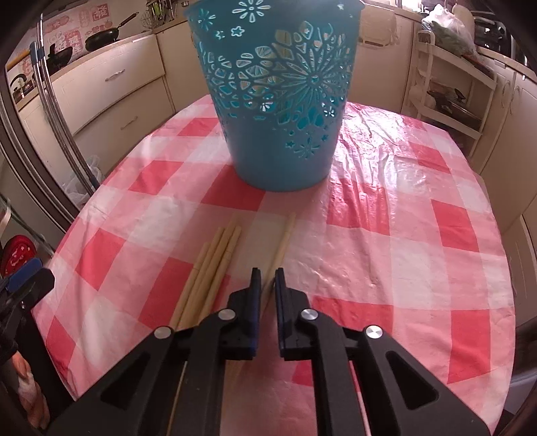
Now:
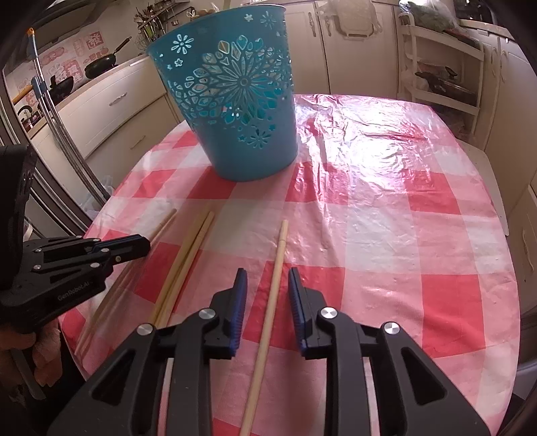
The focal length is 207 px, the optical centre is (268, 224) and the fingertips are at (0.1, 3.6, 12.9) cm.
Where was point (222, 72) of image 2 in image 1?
[294, 60]
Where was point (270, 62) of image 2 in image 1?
[344, 65]
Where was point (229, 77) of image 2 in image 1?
[299, 69]
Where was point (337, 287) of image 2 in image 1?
[388, 325]
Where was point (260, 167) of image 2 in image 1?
[298, 180]
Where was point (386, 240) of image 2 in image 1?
[425, 277]
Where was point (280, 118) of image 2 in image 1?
[333, 129]
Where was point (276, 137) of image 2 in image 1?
[323, 149]
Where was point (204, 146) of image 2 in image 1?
[232, 142]
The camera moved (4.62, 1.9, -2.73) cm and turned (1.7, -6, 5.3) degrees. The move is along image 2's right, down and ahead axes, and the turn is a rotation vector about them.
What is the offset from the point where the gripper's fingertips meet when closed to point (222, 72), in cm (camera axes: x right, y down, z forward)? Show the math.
Same point in image 1: (294, 60)
Lens distortion: too large to triangulate
Estimated depth ≈ 11.2 cm
Right of the camera ≈ -3.2 cm
Down from the camera ≈ -10.5 cm
From the fingertips = (right, down, depth) - fingertips = (-3.2, -10.5, 11.2) - (0.1, 3.6, 12.9) = (-3.3, -14.1, -1.7) cm
Between the fingers? no
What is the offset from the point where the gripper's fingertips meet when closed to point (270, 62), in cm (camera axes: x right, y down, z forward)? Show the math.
Same point in image 1: (344, 65)
Lens distortion: too large to triangulate
Estimated depth ≈ 11.9 cm
Right of the camera ≈ 0.2 cm
Down from the camera ≈ -12.1 cm
From the fingertips = (right, down, depth) - fingertips = (0.2, -12.1, 11.9) - (0.1, 3.6, 12.9) = (0.1, -15.7, -1.0) cm
Between the fingers? no
